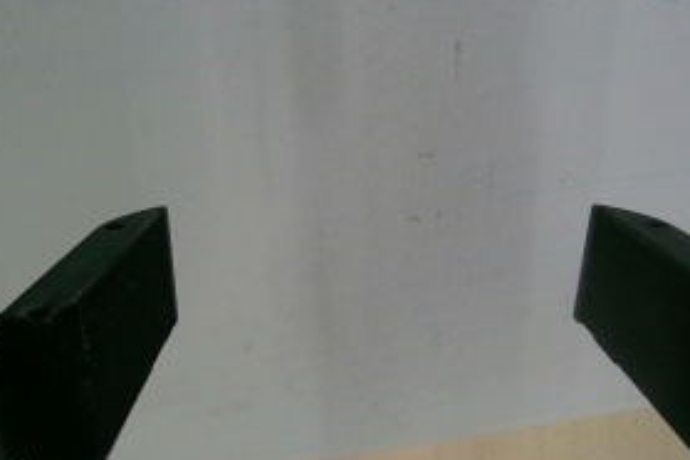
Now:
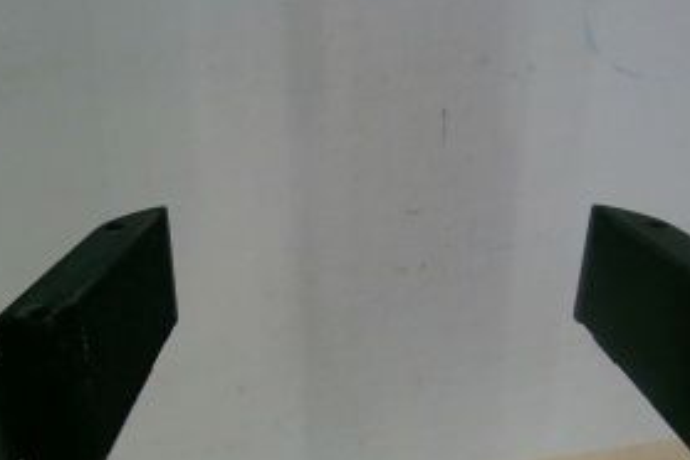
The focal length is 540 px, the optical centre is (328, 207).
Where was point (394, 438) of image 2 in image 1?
[411, 398]
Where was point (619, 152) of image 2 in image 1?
[650, 85]
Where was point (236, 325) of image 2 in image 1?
[241, 279]
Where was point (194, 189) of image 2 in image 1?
[191, 134]
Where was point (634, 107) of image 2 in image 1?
[667, 35]
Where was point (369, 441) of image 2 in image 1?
[385, 401]
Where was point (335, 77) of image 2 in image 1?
[338, 8]
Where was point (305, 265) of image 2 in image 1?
[312, 215]
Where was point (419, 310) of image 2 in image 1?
[434, 261]
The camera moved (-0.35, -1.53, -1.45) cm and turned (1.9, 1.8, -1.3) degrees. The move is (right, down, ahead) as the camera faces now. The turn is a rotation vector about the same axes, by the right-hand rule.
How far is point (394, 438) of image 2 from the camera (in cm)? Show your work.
In image 1: (411, 398)
Lens distortion: small
Corrected for the turn = (411, 398) rotated by (-1.9, -1.8, 1.3) degrees = (390, 419)
Parallax in y = 419 - 438 = -19 px
Pixels from centre = 419 - 207 = 212 px
Depth = (focal length * move down - pixels from centre * move ahead) / parallax = (540 * (-1.53) - 212 * (-1.45)) / (-19) = (-826.2 - (-307.4)) / (-19) = -518.8 / (-19) = 27.3 cm
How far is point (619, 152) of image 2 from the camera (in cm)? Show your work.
In image 1: (650, 85)
Lens distortion: small
Corrected for the turn = (650, 85) rotated by (-1.9, -1.8, 1.3) degrees = (628, 113)
Parallax in y = 113 - 152 = -39 px
Pixels from centre = 113 - 207 = -94 px
Depth = (focal length * move down - pixels from centre * move ahead) / parallax = (540 * (-1.53) - (-94) * (-1.45)) / (-39) = (-826.2 - 136.3) / (-39) = -962.5 / (-39) = 24.7 cm
